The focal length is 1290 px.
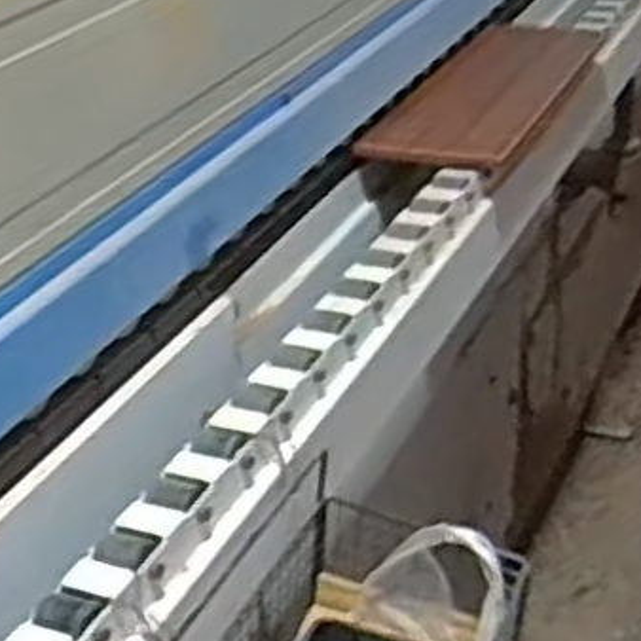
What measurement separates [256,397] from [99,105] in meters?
0.214

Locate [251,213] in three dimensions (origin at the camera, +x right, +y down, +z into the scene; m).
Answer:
(-0.050, -0.076, 0.919)

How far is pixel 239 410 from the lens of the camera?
73.3 centimetres

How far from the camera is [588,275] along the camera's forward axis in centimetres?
211.1

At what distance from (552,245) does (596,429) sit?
692mm

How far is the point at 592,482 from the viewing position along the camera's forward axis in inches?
95.87

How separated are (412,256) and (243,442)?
0.279 meters

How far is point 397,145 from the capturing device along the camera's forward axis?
109.7 centimetres

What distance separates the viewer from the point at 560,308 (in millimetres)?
1961

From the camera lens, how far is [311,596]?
2.628 ft

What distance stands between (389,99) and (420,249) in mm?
281

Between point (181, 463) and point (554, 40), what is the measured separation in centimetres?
81.0

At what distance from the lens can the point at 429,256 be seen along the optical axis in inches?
37.88

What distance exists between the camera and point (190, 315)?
86.3 centimetres

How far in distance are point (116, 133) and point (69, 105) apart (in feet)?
0.127

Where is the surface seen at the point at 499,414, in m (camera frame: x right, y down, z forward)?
(0.239, 0.126, 1.740)

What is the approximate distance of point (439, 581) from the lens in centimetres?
77.3

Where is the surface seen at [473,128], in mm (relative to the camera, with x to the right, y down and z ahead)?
(131, -166, 1122)
